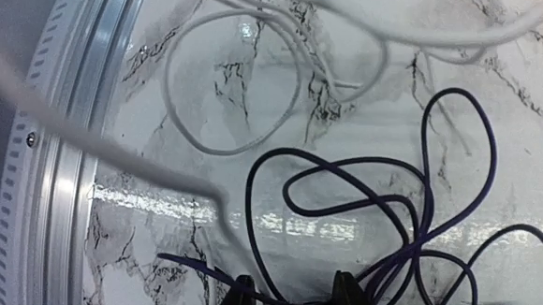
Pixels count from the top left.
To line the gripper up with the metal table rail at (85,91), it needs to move 13 cm to the left.
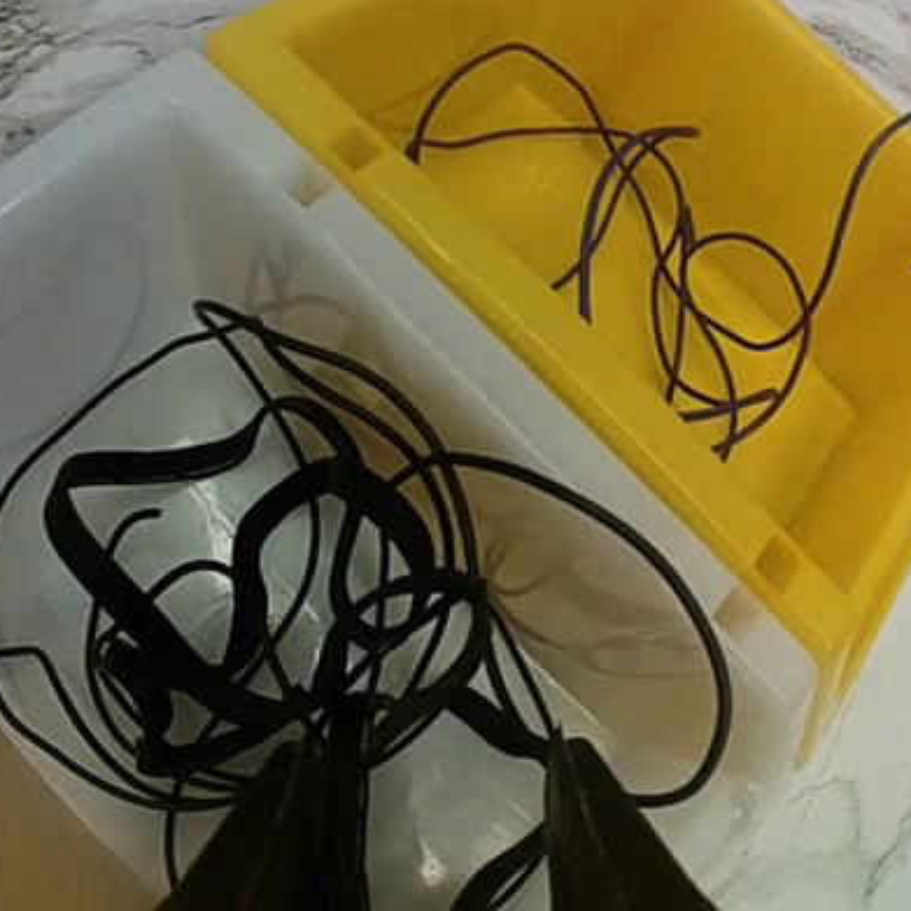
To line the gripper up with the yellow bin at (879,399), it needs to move 13 cm to the right.
